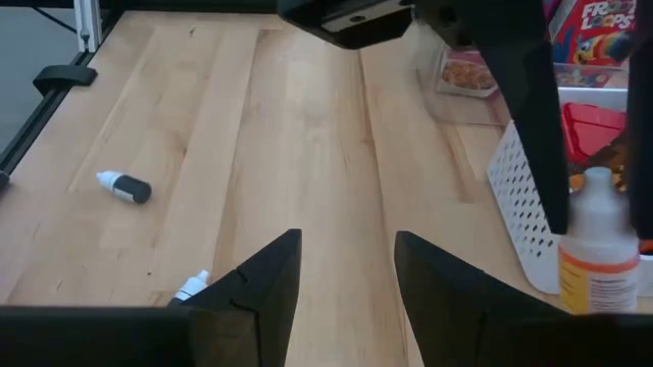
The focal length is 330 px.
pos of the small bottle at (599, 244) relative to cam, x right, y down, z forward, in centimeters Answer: (7.8, 1.7, 9.2)
